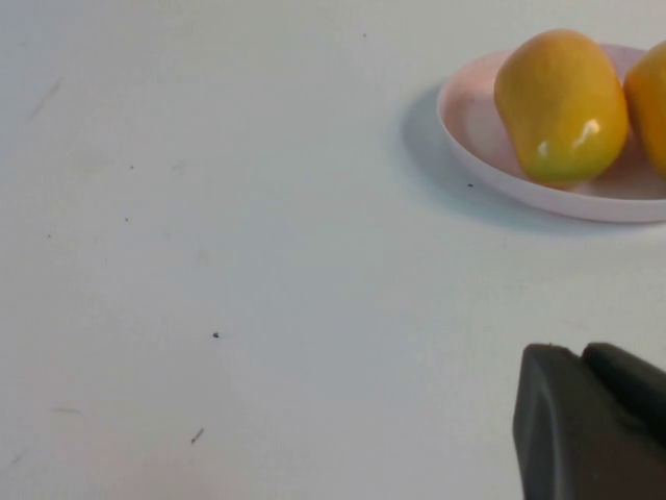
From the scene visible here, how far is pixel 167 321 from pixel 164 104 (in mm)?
211

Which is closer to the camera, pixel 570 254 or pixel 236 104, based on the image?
pixel 570 254

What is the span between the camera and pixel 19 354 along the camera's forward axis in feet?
0.925

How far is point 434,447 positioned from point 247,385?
8.1cm

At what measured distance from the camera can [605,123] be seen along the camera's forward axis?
12.33 inches

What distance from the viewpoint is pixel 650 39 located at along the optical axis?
0.522m

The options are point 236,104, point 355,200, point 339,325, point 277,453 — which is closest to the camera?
point 277,453

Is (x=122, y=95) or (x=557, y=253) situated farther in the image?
(x=122, y=95)

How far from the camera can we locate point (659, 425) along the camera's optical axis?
8.3 cm

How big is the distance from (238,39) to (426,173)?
23.9 centimetres

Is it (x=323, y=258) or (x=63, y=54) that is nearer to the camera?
(x=323, y=258)

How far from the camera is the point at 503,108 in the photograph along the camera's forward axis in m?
0.357

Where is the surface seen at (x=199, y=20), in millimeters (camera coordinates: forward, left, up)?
(558, 114, 214)

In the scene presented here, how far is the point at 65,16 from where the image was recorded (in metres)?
0.570

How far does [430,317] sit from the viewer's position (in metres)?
0.293

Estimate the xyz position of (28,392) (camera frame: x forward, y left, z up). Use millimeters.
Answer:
(267, 126, -54)

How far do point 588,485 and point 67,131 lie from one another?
0.423 meters

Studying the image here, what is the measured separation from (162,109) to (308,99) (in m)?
0.102

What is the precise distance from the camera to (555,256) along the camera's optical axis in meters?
0.323

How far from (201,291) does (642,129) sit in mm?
246

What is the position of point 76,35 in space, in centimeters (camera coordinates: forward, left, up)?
(53.8, 21.4, 19.3)

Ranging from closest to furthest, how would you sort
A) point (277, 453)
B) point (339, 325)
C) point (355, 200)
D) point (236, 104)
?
point (277, 453) < point (339, 325) < point (355, 200) < point (236, 104)

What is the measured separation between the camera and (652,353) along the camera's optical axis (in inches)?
10.86
